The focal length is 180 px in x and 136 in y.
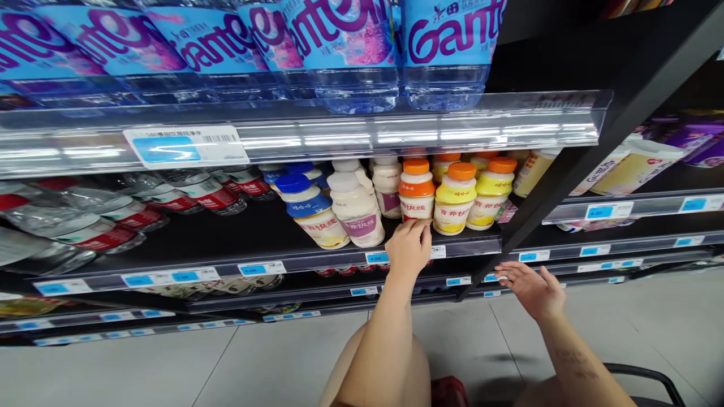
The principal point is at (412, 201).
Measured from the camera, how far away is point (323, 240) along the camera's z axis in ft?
1.064

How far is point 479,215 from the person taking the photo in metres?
0.348

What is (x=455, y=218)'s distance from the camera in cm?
32.2

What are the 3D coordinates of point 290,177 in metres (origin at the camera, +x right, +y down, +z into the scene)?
(-0.166, -0.044, 0.245)

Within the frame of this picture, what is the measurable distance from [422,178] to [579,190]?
0.260 metres

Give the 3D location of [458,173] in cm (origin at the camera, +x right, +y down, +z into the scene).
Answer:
(6.7, -5.3, 25.9)

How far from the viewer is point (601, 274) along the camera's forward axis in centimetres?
93.4

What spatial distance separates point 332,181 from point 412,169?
0.115m

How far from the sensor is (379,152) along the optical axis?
0.166 metres

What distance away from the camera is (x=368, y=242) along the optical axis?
33.9 centimetres

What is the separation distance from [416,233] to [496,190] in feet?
0.550

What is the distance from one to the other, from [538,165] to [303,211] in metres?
0.355

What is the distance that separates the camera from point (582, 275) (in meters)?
0.902

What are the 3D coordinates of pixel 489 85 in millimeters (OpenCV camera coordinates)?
(123, -244, 285)

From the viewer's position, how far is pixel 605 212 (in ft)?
0.987

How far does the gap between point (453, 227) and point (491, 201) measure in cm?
9.7

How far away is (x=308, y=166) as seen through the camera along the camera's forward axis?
29.8 cm
